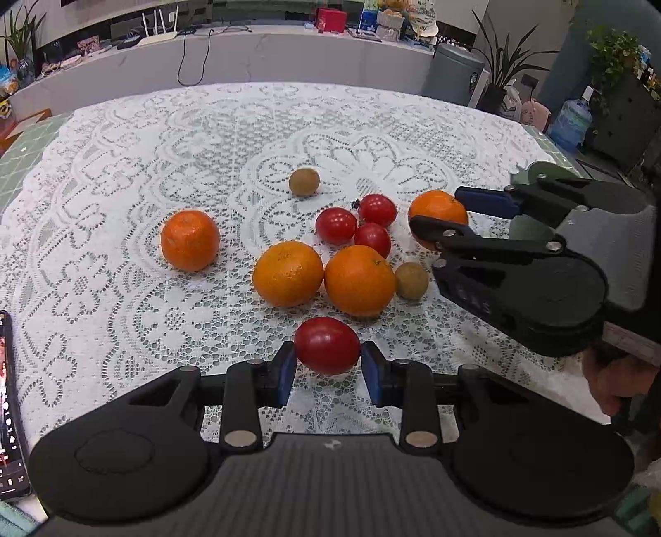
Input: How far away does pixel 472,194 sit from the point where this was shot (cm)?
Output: 19.9
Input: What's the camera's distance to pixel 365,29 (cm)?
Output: 127.5
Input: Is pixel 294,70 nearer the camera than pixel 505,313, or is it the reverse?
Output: pixel 505,313
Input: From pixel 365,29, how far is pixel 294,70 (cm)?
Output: 50.1
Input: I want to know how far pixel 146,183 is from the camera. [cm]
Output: 26.0
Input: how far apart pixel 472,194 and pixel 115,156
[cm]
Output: 37.9
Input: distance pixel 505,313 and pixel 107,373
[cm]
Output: 23.0
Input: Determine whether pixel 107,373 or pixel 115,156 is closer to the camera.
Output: pixel 107,373
